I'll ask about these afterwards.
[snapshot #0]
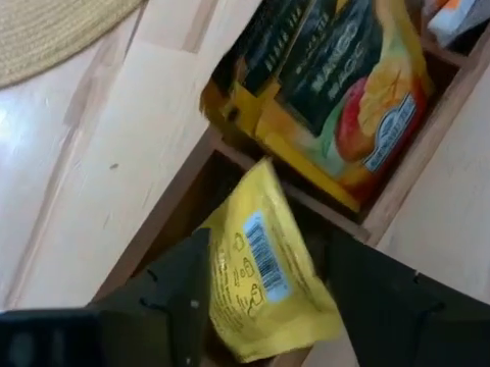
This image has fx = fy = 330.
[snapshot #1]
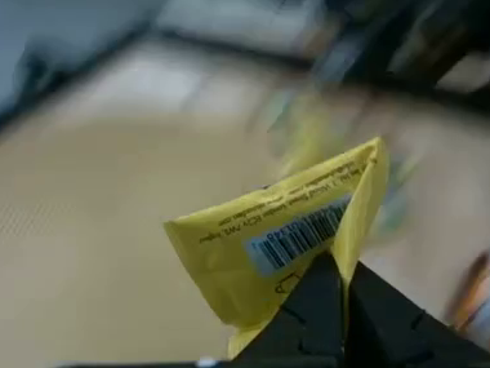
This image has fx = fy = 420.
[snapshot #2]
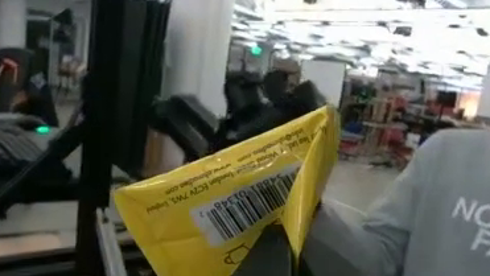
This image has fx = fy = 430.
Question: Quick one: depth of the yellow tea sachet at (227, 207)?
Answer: The depth is 106 mm.

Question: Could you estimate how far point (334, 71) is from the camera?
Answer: Looks like 5364 mm.

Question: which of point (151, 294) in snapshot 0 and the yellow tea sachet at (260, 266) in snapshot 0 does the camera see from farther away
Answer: The yellow tea sachet at (260, 266) in snapshot 0 is deeper.

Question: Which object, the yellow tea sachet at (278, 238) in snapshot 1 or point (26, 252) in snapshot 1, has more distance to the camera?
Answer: Probably point (26, 252) in snapshot 1.

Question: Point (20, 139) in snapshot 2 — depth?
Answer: Depth: 1039 mm.

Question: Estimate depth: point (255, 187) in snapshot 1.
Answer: Around 427 mm.

